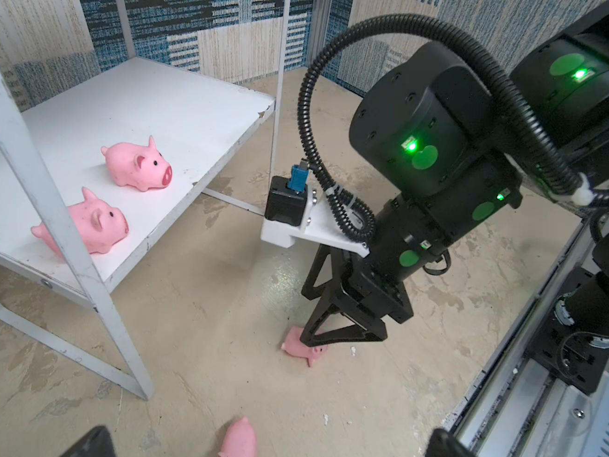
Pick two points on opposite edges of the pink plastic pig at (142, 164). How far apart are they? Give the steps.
Physical span: about 4.1 cm
Edge pixels: (109, 172), (164, 160)
Apparent span = sqrt((164 - 109)^2 + (172 - 160)^2) = 56 px
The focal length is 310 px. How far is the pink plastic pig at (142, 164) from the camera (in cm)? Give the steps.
Depth = focal length * physical span / apparent span = 310 * 4.1 / 56 = 22.7 cm
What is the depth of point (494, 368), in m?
0.368
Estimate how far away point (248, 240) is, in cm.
44.7
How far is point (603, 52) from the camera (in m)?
0.165
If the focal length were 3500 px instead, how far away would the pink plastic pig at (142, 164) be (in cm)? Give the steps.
Depth = focal length * physical span / apparent span = 3500 * 4.1 / 56 = 256.2 cm
